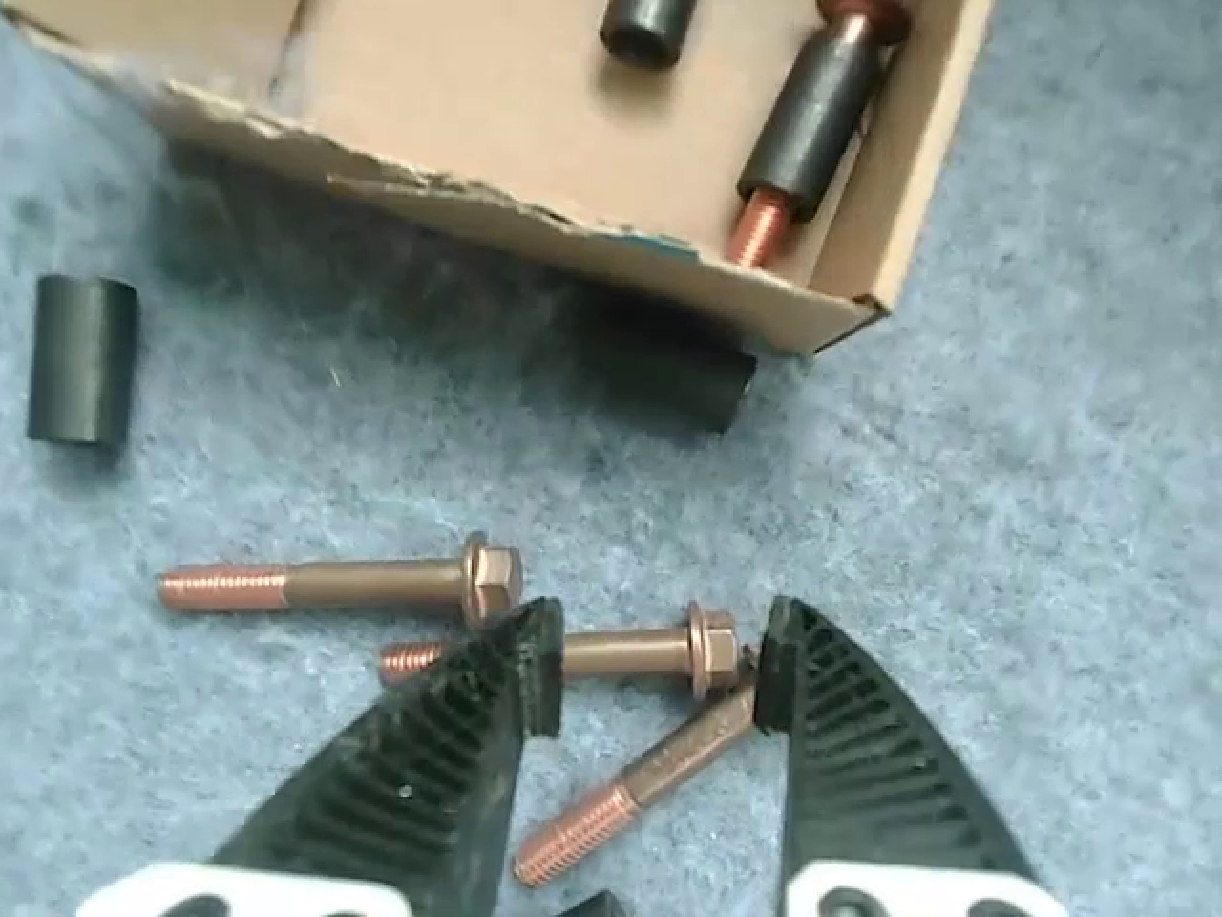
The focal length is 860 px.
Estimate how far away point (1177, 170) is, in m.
0.193
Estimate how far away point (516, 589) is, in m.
0.180
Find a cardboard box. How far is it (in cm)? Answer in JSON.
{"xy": [482, 119], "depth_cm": 18.8}
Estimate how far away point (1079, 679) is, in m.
0.187
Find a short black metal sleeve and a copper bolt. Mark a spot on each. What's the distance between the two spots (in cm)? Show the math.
Short black metal sleeve: at (86, 319), depth ≈ 17.3 cm
Copper bolt: at (482, 581), depth ≈ 17.2 cm
Gap in the image plane ≈ 9.5 cm
Depth gap = 17.3 - 17.2 = 0.1 cm
Distance = √(gap in the image plane² + depth gap²) = √(9.5² + 0.1²) = 9.5 cm
